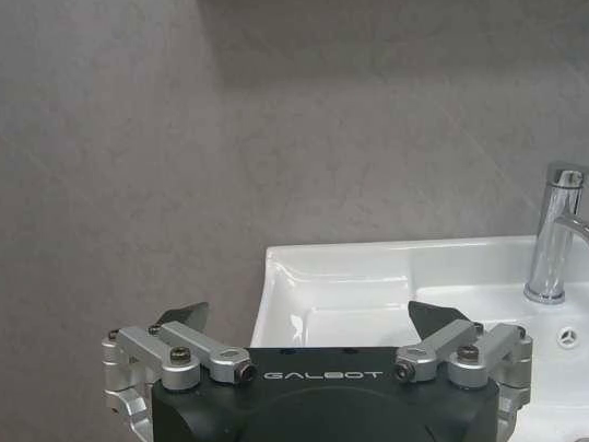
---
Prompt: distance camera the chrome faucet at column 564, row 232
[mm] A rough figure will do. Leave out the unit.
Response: 560

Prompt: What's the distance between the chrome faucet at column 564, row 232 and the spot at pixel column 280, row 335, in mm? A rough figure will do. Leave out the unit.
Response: 388

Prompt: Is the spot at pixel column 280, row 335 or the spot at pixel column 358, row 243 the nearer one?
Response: spot at pixel column 280, row 335

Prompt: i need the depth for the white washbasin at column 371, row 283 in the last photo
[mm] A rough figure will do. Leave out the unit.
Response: 628

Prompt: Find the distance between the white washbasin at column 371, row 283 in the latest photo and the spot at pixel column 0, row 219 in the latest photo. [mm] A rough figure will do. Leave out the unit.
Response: 586

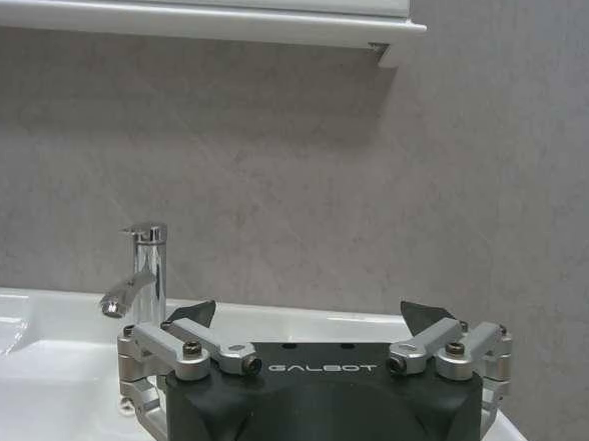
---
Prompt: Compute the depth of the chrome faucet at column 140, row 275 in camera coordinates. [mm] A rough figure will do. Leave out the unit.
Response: 479

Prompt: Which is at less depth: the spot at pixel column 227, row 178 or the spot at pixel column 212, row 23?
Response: spot at pixel column 212, row 23

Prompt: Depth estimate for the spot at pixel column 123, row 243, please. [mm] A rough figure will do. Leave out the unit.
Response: 582

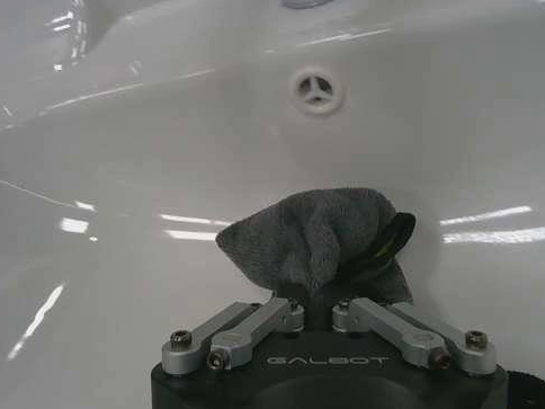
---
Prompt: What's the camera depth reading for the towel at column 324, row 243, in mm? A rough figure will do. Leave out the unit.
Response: 195

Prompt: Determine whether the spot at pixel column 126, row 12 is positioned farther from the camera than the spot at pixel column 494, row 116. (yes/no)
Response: yes

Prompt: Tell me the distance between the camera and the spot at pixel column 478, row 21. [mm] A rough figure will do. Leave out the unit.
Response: 183

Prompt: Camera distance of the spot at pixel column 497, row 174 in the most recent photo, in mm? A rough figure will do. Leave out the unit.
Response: 217

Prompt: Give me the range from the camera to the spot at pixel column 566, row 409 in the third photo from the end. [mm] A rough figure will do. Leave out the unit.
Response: 559

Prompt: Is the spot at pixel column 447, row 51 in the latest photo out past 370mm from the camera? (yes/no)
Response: no

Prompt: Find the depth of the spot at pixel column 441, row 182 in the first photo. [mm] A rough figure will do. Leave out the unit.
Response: 633

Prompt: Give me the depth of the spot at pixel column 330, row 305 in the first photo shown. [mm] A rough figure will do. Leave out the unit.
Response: 612

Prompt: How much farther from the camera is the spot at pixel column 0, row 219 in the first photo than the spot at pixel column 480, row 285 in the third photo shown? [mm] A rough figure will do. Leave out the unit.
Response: 440

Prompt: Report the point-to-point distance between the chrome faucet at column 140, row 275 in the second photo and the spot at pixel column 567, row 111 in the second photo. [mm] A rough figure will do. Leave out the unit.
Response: 631

